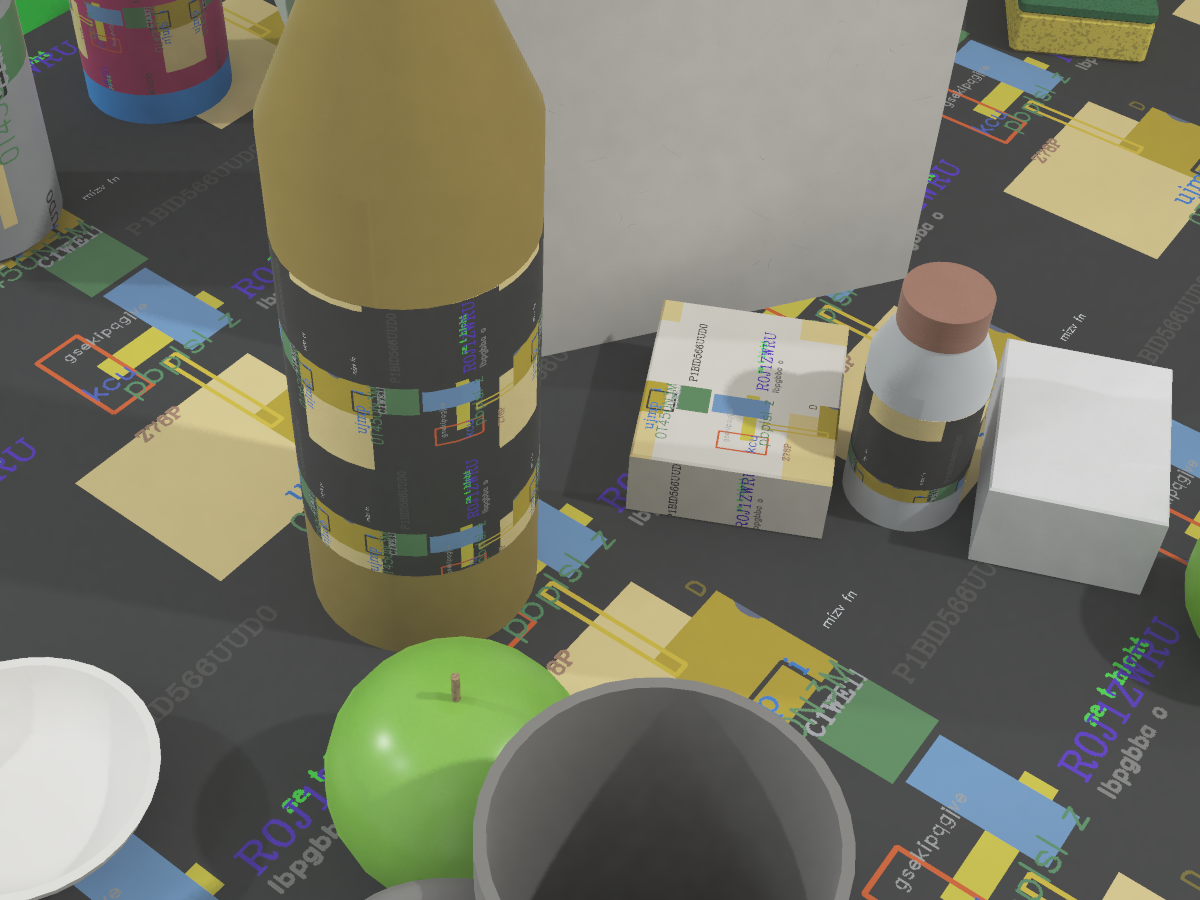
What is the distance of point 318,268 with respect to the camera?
0.445 metres

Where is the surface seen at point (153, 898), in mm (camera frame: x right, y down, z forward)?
(-129, 129, 494)

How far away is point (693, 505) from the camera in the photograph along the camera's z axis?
595mm

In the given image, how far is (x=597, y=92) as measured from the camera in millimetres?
575

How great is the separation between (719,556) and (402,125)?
8.97 inches

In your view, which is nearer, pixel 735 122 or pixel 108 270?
pixel 735 122

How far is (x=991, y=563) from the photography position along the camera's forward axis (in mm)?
591

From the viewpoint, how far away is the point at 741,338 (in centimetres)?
62.4

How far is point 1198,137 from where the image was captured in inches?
30.29

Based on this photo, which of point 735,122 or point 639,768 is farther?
point 735,122

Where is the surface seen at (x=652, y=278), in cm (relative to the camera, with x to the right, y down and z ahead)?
(2.0, -6.5, 64.6)

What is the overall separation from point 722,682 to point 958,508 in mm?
118

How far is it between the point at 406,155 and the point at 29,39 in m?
0.443

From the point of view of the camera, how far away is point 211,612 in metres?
0.565

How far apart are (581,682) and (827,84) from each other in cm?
22.9

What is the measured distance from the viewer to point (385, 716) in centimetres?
46.1

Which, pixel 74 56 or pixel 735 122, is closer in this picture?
pixel 735 122

